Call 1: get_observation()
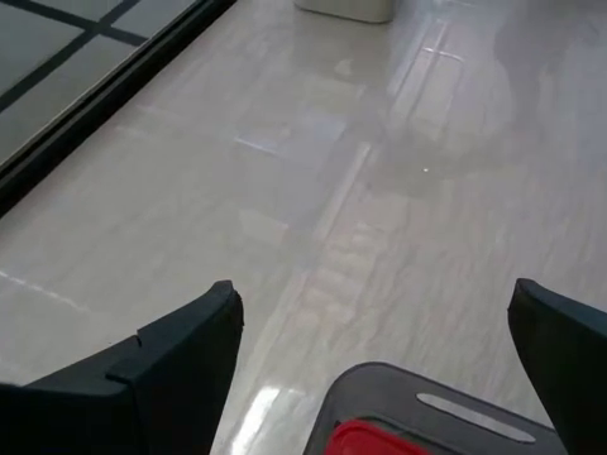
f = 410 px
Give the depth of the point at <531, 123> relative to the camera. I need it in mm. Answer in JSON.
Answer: {"estimate_mm": 381}
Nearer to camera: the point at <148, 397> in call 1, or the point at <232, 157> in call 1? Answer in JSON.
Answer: {"estimate": "point at <148, 397> in call 1"}
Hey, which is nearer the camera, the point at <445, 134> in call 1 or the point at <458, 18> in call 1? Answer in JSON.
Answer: {"estimate": "point at <445, 134> in call 1"}
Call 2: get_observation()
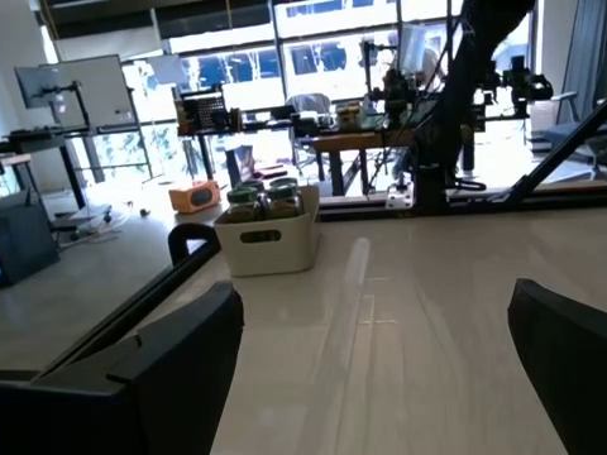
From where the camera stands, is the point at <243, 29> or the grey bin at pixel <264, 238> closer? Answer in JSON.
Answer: {"estimate": "grey bin at pixel <264, 238>"}
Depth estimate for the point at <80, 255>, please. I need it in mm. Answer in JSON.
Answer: {"estimate_mm": 3108}
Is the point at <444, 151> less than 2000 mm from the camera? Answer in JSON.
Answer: {"estimate": true}
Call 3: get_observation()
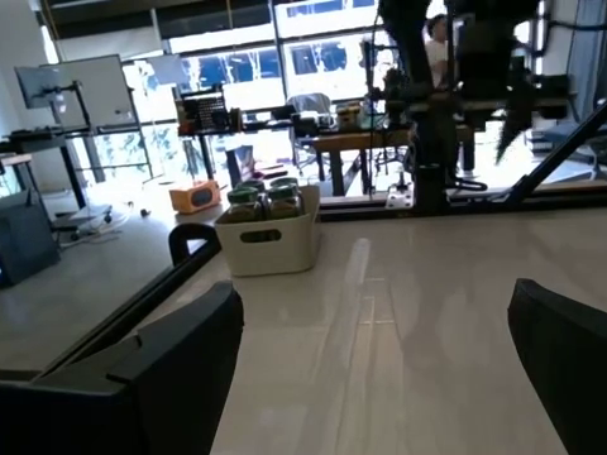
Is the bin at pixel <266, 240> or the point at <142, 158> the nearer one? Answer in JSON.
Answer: {"estimate": "bin at pixel <266, 240>"}
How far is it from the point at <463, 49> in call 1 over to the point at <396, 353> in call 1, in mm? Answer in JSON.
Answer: {"estimate_mm": 350}
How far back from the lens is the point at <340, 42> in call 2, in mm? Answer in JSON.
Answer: {"estimate_mm": 3706}
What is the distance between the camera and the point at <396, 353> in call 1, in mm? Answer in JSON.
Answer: {"estimate_mm": 274}
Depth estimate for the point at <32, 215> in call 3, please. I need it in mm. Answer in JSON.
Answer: {"estimate_mm": 3176}
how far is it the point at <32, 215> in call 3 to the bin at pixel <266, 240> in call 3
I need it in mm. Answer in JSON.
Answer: {"estimate_mm": 3216}
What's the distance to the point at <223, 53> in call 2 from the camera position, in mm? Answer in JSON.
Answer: {"estimate_mm": 3945}
